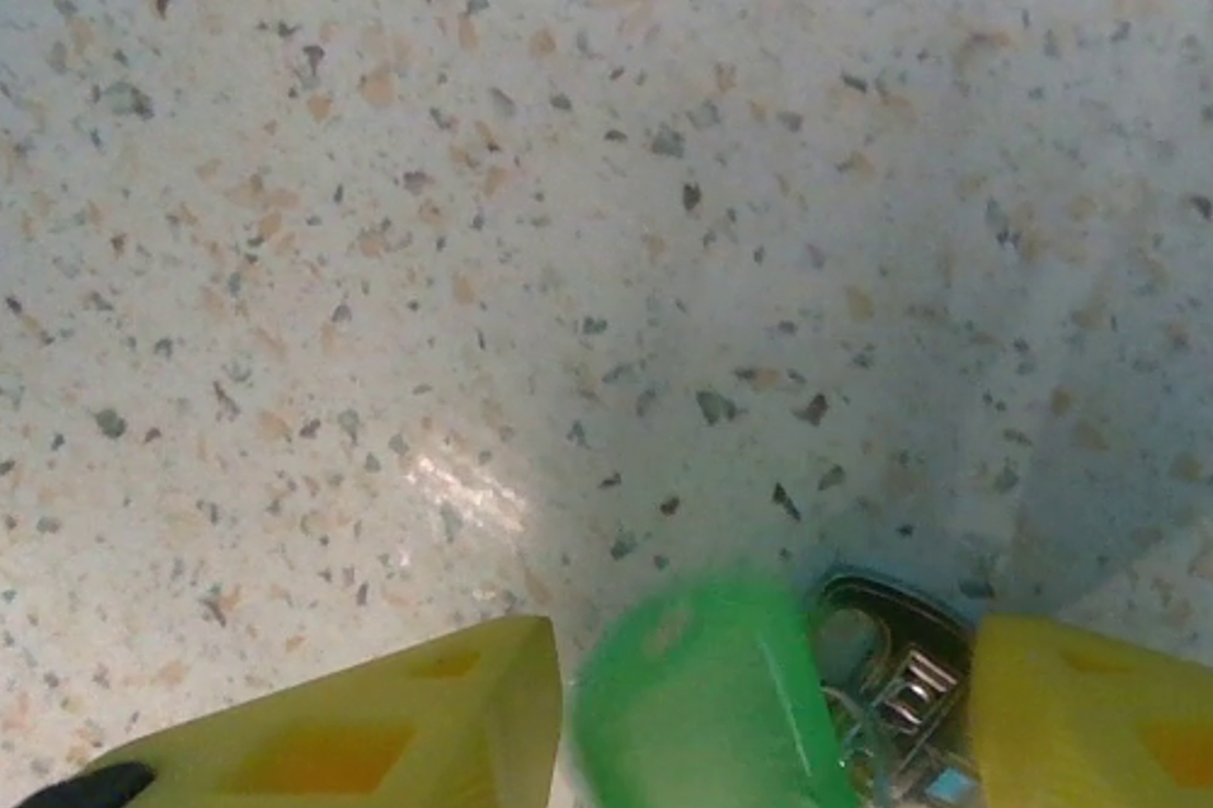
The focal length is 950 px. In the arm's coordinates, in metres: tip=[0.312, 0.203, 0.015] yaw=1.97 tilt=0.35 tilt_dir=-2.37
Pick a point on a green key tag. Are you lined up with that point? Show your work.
Green key tag: at (712, 724)
Spot straight below the gripper: (767, 652)
Error right in the picture: about -0.006 m
Error up in the picture: about -0.008 m
Picture right, in the arm's axes = (cos(yaw), sin(yaw)) = (cos(1.97), sin(1.97)) = (-0.389, 0.921)
Picture up, in the arm's axes = (-sin(yaw), cos(yaw)) = (-0.921, -0.389)
Move = error right * picture right + error up * picture up = -0.006 * (-0.389, 0.921) + (-0.008) * (-0.921, -0.389) = (0.010, -0.002) m
Target = tip + move = (0.312, 0.203) + (0.010, -0.002) = (0.322, 0.201) m
Distance to move = sqrt(0.010^2 + (-0.002)^2) = 0.010 m
Lined up (within 0.02 m)? 0.010 < 0.02, so yes
